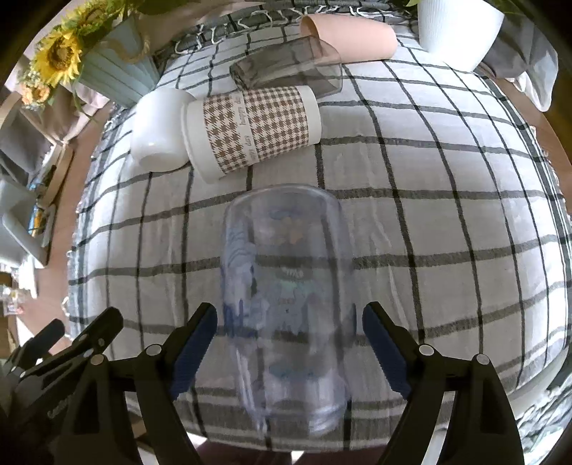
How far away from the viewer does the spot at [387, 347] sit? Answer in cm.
7.8 centimetres

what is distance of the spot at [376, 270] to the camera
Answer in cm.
14.1 centimetres

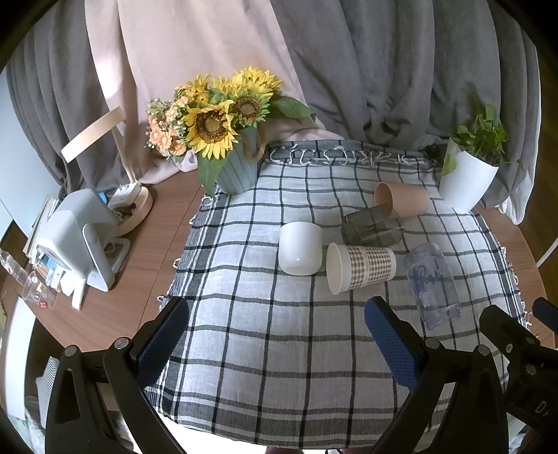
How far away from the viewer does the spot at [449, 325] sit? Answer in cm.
23.3 centimetres

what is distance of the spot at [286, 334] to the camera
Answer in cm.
27.4 centimetres

